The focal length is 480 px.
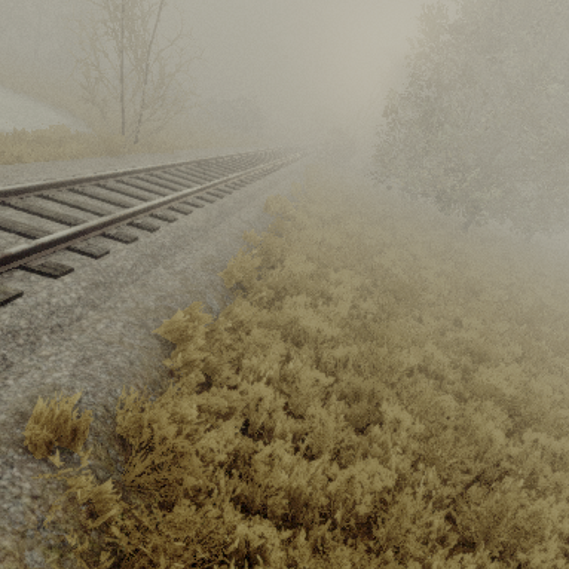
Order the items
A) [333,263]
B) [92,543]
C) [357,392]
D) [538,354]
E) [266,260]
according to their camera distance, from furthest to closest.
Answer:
[333,263]
[266,260]
[538,354]
[357,392]
[92,543]

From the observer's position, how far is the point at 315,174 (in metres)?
28.2

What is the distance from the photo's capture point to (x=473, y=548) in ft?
14.3

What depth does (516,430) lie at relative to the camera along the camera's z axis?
682 centimetres

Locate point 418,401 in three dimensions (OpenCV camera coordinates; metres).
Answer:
(1.79, 1.56, 6.04)

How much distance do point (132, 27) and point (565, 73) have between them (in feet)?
64.3

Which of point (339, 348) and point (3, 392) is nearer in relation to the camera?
point (3, 392)

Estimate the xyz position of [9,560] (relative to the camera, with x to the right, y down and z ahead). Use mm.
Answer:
(-1637, 1669, 2892)

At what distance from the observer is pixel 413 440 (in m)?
5.33

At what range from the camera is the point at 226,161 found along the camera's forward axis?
21111 millimetres

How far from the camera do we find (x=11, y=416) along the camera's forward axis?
3.86 m

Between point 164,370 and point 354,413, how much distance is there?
7.58 feet

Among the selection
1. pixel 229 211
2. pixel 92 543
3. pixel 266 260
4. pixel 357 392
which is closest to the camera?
pixel 92 543

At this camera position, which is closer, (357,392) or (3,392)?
(3,392)

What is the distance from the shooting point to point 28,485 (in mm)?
3331

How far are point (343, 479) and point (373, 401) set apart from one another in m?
1.88

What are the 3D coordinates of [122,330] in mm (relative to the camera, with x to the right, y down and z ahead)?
(-1797, 546, 5576)

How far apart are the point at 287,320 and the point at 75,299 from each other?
9.65ft

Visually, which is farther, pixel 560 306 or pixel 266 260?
pixel 560 306

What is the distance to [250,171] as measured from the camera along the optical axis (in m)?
19.5

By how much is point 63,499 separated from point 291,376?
2962 millimetres
